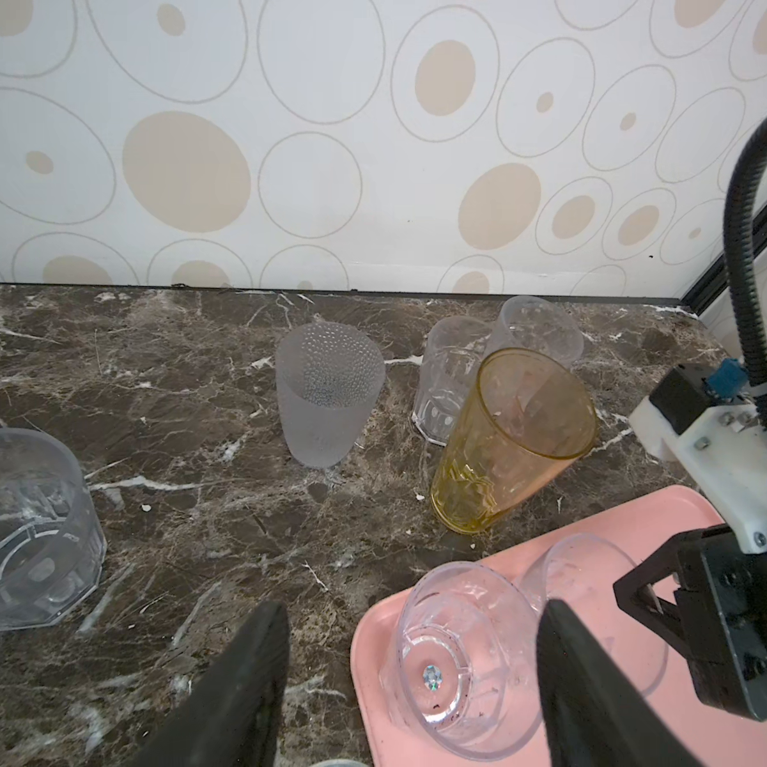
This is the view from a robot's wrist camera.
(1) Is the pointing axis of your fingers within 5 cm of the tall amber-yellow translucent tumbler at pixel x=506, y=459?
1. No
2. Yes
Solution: 1.
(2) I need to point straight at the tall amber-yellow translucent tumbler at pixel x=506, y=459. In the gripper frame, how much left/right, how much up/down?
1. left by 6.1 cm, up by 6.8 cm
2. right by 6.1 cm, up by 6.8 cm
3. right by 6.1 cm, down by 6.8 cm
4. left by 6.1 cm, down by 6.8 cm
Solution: 3.
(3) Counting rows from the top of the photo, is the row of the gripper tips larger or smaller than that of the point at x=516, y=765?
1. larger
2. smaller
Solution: 2.
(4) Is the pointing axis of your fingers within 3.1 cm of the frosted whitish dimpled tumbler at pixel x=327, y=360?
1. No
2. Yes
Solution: 1.
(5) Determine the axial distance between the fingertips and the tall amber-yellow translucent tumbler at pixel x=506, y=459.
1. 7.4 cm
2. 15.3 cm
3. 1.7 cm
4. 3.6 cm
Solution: 2.
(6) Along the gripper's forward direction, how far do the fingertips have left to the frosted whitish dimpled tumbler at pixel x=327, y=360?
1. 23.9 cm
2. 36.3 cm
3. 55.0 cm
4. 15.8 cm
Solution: 1.
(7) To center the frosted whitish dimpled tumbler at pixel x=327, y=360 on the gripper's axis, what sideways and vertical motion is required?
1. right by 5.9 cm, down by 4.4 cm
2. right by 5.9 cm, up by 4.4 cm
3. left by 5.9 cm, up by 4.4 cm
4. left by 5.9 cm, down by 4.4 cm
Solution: 4.
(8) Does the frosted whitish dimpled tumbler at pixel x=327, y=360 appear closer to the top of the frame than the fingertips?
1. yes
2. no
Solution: 1.
